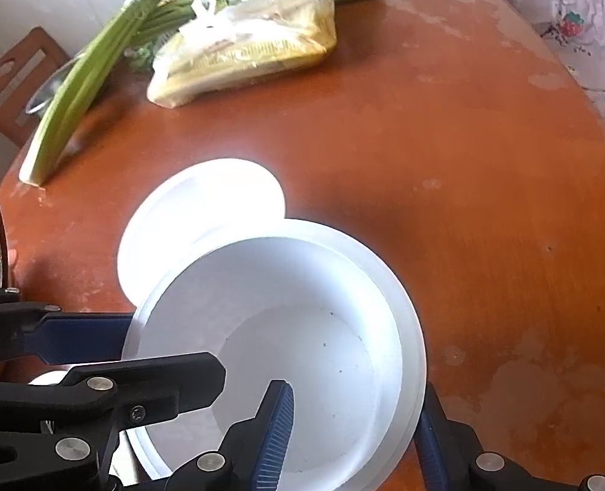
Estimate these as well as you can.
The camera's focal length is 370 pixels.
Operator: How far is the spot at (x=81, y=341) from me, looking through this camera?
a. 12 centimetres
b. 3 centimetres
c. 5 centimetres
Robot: a
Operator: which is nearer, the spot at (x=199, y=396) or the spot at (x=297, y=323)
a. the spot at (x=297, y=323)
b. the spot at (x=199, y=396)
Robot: b
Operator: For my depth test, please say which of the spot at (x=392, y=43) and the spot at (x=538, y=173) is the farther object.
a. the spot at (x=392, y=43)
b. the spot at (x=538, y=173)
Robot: a
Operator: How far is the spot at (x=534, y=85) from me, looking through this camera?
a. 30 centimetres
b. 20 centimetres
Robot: a
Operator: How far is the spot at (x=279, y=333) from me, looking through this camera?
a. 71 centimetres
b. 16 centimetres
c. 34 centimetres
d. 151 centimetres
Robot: b
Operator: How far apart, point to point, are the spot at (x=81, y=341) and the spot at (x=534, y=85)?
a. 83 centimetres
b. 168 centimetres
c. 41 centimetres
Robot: c
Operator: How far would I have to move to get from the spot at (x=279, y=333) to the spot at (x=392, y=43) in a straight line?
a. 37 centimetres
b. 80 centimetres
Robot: a
